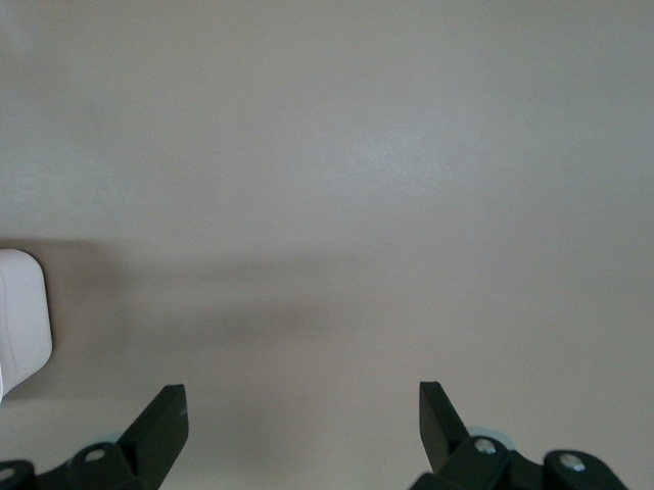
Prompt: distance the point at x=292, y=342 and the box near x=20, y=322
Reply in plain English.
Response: The point at x=292, y=342 and the box near x=20, y=322 sit about 14.9 inches from each other.

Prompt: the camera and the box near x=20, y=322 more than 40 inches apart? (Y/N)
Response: N

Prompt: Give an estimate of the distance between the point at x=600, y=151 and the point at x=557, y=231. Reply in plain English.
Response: The straight-line distance between the point at x=600, y=151 and the point at x=557, y=231 is 5.2 inches.

